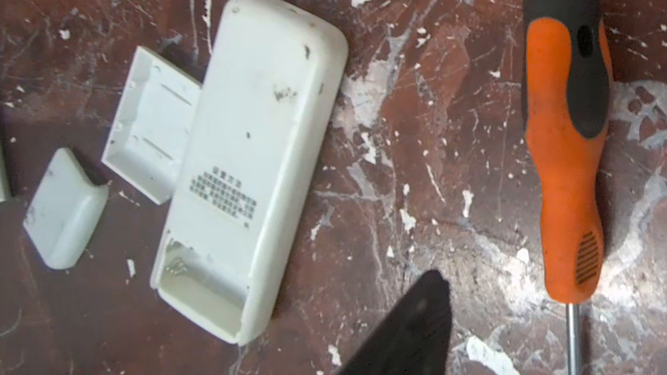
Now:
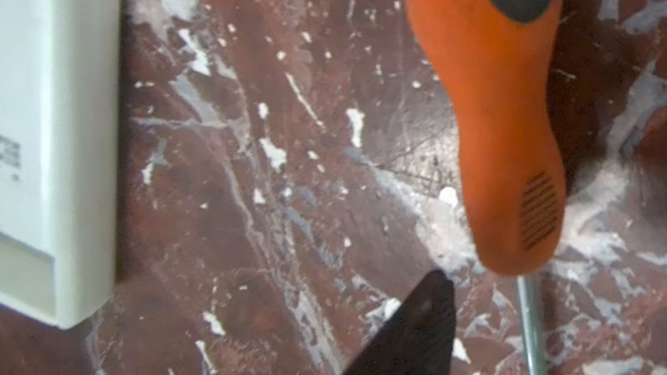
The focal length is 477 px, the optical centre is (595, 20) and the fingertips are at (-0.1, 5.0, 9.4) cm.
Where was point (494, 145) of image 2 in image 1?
[565, 211]
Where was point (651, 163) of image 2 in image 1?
[657, 234]
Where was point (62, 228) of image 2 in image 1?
[263, 264]
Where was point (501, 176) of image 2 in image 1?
[567, 231]
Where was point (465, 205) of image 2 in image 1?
[542, 253]
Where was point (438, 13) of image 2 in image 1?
[546, 130]
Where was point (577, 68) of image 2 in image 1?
[613, 169]
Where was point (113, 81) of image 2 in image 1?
[313, 164]
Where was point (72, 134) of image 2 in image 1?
[289, 198]
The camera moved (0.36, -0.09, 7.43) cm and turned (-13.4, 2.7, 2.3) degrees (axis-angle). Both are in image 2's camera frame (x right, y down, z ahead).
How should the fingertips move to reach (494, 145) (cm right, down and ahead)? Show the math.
In image 1: (565, 211)
Lens distortion: small
With the camera's turn undone = (565, 211) rotated by (13.4, -2.7, -2.3) degrees = (550, 92)
Parallax in x = 550 − 494 = 56 px
Pixels from centre = 550 − 595 = -45 px
Depth = (focal length × move right − pixels from centre × move ahead) / parallax = (477 × 0.36 − (-45) × 7.43) / 56 = (171.72 − (-334.35)) / 56 = 506.07 / 56 = 9.0 cm
Right of the camera ≈ -1.9 cm
Down from the camera ≈ 2.2 cm
Offset = (right, down, depth) − fingertips = (-1.9, 2.2, 9.0) − (-0.1, 5.0, 9.4) = (-1.8, -2.8, -0.4) cm
Between the fingers? no
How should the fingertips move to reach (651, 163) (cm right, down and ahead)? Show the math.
In image 1: (657, 234)
Lens distortion: small, but non-square pixels can throw off triangulation
Depth ≈ 11.0 cm
Right of the camera ≈ 1.3 cm
Down from the camera ≈ 3.1 cm
Offset = (right, down, depth) − fingertips = (1.3, 3.1, 11.0) − (-0.1, 5.0, 9.4) = (1.4, -1.9, 1.6) cm
Between the fingers? no
